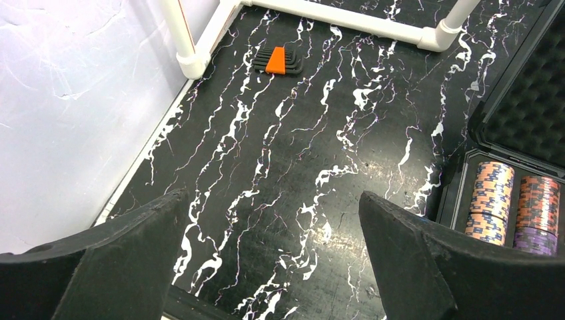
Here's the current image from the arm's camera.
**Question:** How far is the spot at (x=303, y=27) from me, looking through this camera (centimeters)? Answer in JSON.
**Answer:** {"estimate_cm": 50.5}

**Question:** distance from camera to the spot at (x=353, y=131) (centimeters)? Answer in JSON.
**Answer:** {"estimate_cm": 42.9}

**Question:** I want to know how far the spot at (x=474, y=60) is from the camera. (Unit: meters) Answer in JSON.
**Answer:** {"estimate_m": 0.478}

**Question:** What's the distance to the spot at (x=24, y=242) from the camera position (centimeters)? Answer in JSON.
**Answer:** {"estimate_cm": 32.4}

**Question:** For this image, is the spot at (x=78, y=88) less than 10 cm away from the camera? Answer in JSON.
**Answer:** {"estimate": false}

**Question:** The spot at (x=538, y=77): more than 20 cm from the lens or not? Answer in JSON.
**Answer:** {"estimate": true}

